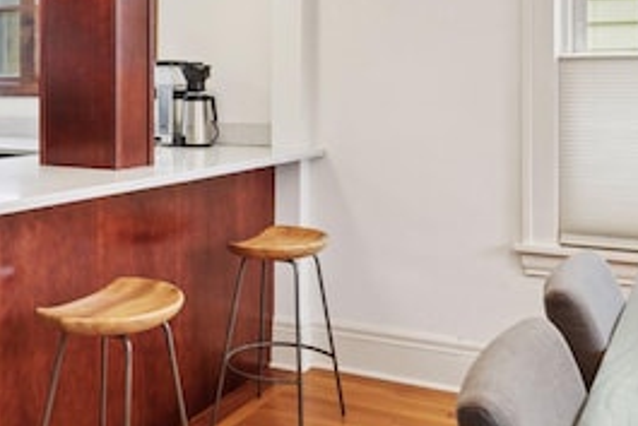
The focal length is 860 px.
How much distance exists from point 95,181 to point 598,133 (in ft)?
6.48

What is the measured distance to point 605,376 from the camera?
1.56m

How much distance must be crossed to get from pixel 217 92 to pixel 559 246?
1.63 metres

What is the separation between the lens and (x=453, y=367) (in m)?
3.73

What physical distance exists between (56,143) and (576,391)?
205 cm

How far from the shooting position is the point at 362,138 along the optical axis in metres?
3.75

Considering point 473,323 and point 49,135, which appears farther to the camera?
point 473,323

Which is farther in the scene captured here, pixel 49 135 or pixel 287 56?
pixel 287 56

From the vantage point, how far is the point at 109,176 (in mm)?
2640

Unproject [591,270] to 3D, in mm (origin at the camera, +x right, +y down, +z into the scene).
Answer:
(582, 115, 2025)

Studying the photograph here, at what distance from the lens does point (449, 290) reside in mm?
3703

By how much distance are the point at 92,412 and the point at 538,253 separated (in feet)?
5.89

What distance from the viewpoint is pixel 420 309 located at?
3.76 metres

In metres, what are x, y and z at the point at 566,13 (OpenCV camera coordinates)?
(0.96, -0.79, 3.46)

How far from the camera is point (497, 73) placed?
3499 millimetres

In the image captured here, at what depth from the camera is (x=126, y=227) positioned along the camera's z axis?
2.75 meters

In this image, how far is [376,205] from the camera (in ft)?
12.4

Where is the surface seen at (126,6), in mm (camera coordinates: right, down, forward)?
(-655, -705, 2819)

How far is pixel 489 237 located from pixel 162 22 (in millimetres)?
1806

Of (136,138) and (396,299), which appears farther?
(396,299)

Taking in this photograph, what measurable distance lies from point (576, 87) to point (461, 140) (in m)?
0.48
